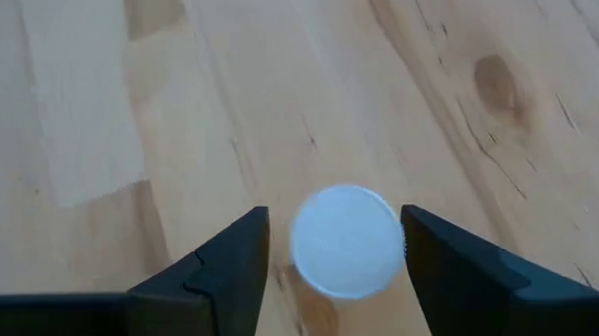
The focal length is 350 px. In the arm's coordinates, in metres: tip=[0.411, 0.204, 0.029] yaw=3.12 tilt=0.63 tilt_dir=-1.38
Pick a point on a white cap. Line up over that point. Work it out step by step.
White cap: at (347, 236)
Spot straight below the gripper: (341, 219)
Offset right in the image ≈ 0.003 m
Offset up in the image ≈ -0.006 m
Image right, in the arm's axes = (cos(yaw), sin(yaw)) = (cos(3.12), sin(3.12)) = (-1.000, 0.022)
Image up, in the arm's axes = (-sin(yaw), cos(yaw)) = (-0.022, -1.000)
Move = offset right * image right + offset up * image up = 0.003 * (-1.000, 0.022) + (-0.006) * (-0.022, -1.000) = (-0.003, 0.006) m
Goal = tip + move = (0.411, 0.204) + (-0.003, 0.006) = (0.408, 0.210) m
Distance to move = sqrt((-0.003)^2 + 0.006^2) = 0.007 m
Lined up to begin with (within 0.02 m)? 0.007 < 0.02, so yes
